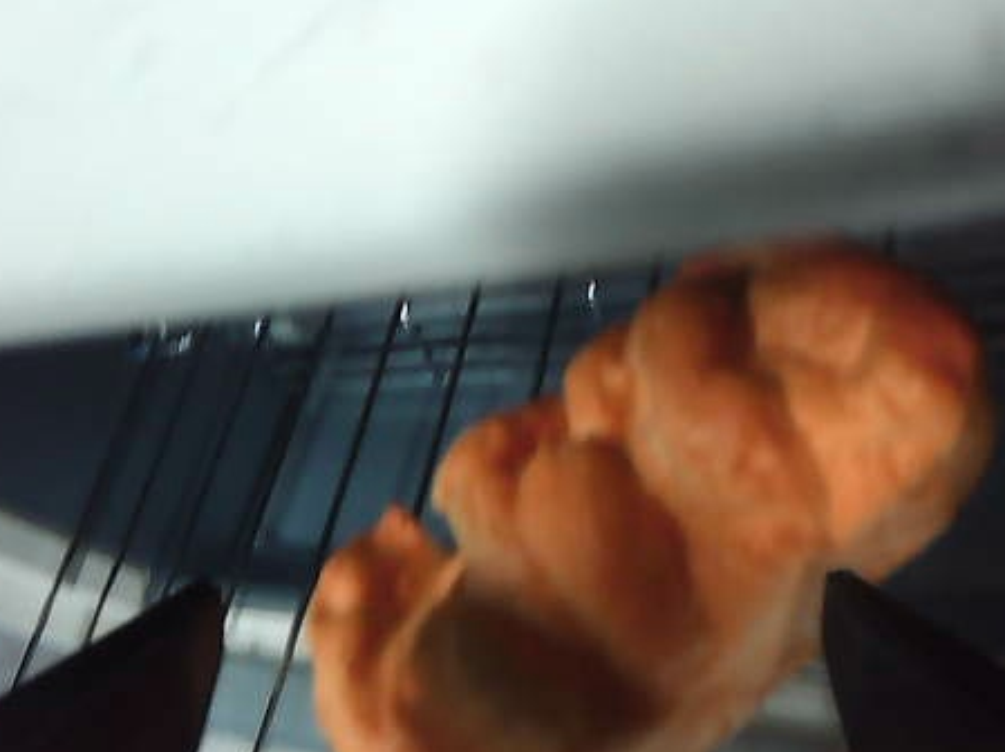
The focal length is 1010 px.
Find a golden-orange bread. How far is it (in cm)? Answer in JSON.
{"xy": [780, 426], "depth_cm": 12.4}
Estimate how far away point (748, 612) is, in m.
0.127
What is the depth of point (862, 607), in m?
0.110
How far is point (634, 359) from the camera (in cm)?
13.4
